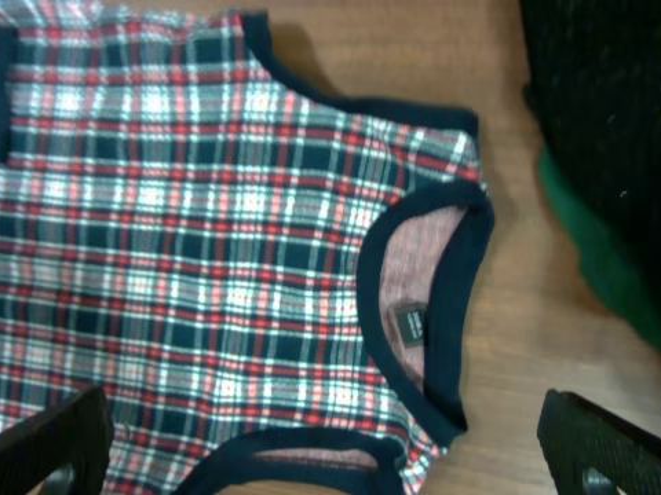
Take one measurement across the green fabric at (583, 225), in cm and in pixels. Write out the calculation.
True size ≈ 14.7 cm
Endpoints: (542, 153), (652, 345)
Size in the image = √((652 - 542)² + (345 - 153)²) = 221 px
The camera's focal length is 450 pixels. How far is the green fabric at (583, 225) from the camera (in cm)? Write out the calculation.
Distance from the camera = focal length × true size / size in the image = 450 × 14.7 / 221 = 29.9 cm
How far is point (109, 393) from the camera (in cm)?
37.5
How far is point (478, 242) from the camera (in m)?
0.306
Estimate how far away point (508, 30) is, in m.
0.308
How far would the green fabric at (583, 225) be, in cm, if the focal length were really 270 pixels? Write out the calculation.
Distance from the camera = focal length × true size / size in the image = 270 × 14.7 / 221 = 18.0 cm
